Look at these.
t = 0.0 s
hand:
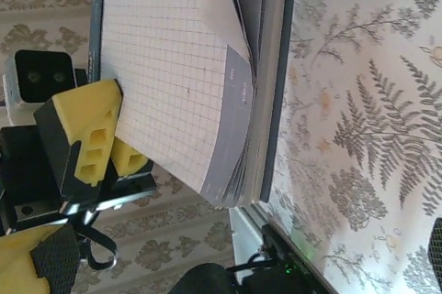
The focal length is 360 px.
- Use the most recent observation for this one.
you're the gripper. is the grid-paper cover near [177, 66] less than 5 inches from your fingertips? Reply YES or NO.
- YES.
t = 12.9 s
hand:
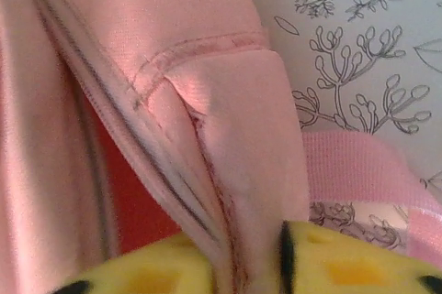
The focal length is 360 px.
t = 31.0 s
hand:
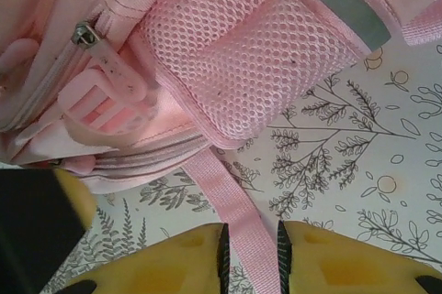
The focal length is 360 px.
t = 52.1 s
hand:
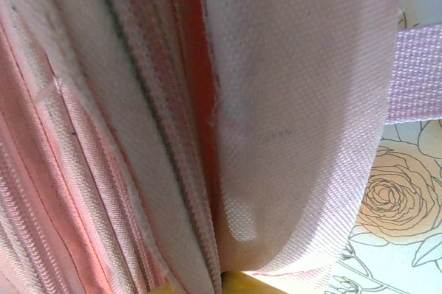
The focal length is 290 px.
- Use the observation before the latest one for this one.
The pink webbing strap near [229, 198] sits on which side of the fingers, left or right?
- Left.
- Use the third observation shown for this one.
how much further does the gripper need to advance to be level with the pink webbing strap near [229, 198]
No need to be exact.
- 4 inches.
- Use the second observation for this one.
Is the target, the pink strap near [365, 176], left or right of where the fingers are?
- Right.
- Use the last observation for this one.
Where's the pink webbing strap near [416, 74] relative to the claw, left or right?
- Right.
